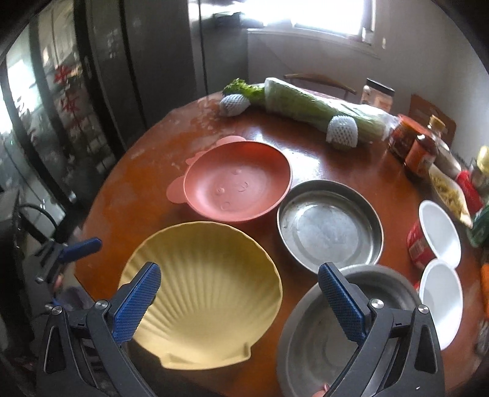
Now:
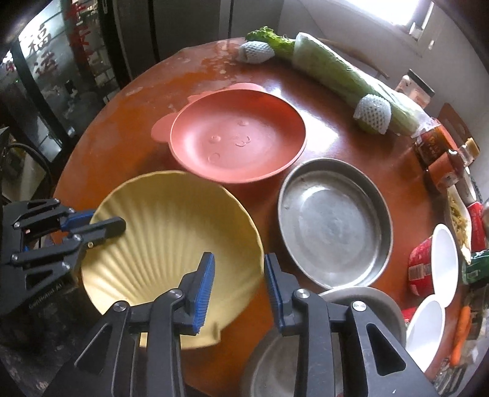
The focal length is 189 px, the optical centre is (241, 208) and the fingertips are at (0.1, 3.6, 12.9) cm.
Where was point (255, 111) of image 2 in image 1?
[245, 159]
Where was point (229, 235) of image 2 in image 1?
[250, 267]
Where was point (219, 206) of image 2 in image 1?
[239, 245]
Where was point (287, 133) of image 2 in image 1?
[275, 170]
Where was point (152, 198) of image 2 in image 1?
[181, 244]
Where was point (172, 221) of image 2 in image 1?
[200, 262]
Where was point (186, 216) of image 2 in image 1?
[211, 256]
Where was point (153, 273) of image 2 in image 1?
[187, 307]
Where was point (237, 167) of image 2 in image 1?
[244, 208]
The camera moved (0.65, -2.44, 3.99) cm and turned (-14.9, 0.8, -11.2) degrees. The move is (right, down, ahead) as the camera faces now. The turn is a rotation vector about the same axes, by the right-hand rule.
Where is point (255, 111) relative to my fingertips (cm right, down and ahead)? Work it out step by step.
Same point in image 1: (245, 159)
Lens distortion: too large to triangulate
Depth by eye ≈ 21.3 cm
Right of the camera ≈ 1.8 cm
Down from the camera ≈ -12.1 cm
Offset = (right, down, depth) − fingertips = (1.8, -12.1, 21.3) − (0.1, 3.6, 12.9) = (1.7, -15.7, 8.4) cm
If I closed now, would that point be between the fingertips? no
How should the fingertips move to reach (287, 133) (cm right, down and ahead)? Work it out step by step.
Same point in image 1: (275, 170)
Lens distortion: too large to triangulate
Depth by eye ≈ 19.9 cm
Right of the camera ≈ 5.3 cm
Down from the camera ≈ -8.6 cm
Offset = (right, down, depth) − fingertips = (5.3, -8.6, 19.9) − (0.1, 3.6, 12.9) = (5.2, -12.2, 7.0) cm
If I closed now, would that point be between the fingertips? no
